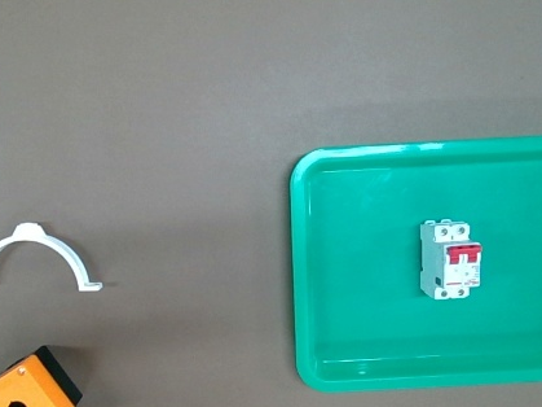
If told to leave out the wider object, which of the breaker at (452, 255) or the green plastic tray at (534, 197) would you keep?
Answer:
the breaker
Shooting from very close at one fixed distance, which of the green plastic tray at (534, 197) or the breaker would need more photos stitched together to cover all of it?
Answer:
the green plastic tray
